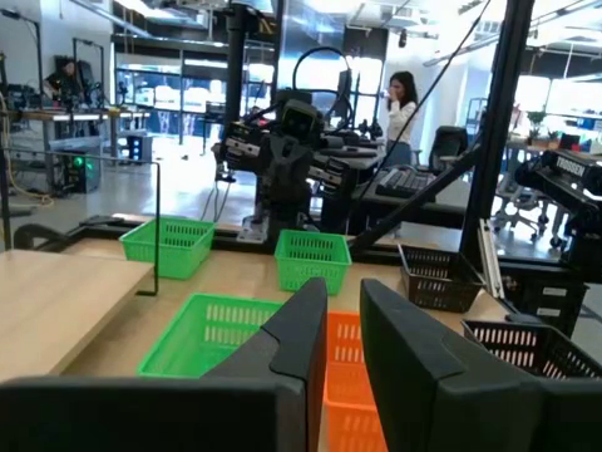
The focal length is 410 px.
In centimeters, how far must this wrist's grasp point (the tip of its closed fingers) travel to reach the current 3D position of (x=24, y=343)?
36.5

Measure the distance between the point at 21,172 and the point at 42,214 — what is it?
1103 mm

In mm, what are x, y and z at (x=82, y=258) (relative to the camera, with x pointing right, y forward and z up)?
(-299, 553, -44)

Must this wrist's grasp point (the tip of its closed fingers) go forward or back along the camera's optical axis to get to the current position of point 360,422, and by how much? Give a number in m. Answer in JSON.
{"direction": "forward", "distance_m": 0.195}

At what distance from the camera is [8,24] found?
3776 mm

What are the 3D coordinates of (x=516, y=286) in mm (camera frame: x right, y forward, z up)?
(433, 809, -122)

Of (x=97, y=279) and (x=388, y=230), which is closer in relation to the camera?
(x=97, y=279)

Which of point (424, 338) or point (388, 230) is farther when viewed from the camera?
point (388, 230)

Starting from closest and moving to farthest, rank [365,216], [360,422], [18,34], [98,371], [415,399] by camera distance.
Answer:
[415,399], [360,422], [98,371], [365,216], [18,34]

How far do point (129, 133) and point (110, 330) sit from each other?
3989mm

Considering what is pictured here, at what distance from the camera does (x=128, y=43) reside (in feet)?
13.55

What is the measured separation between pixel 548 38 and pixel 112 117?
14.024 ft

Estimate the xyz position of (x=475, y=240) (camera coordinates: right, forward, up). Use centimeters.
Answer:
(31.9, 73.5, -2.6)

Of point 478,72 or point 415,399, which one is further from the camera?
point 478,72

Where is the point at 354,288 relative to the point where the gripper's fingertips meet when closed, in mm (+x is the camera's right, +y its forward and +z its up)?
(74, 537, -79)

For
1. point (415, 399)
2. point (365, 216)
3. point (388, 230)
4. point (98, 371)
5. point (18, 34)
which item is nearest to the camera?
point (415, 399)

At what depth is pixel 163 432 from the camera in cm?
3.6

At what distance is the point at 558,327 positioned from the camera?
2.624 feet

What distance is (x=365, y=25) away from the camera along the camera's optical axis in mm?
4313

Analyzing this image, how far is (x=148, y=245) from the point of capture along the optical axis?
59.9 cm

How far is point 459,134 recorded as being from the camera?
4.04m

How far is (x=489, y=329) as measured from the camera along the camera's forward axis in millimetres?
461

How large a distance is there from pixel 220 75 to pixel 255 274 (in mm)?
3710

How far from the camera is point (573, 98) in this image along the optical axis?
3.80 m

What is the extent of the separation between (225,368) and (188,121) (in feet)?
13.95

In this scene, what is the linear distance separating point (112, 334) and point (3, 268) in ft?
0.58

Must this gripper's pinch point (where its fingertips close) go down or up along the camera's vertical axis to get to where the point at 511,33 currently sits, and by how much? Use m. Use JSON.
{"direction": "up", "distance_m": 0.320}
